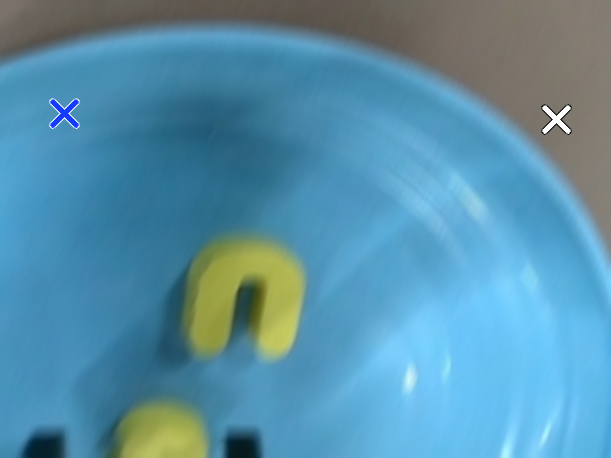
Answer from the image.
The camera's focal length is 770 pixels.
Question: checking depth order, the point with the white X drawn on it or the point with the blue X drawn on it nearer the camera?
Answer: The point with the blue X drawn on it

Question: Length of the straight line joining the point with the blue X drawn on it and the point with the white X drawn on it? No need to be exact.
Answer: Approx. 11 cm

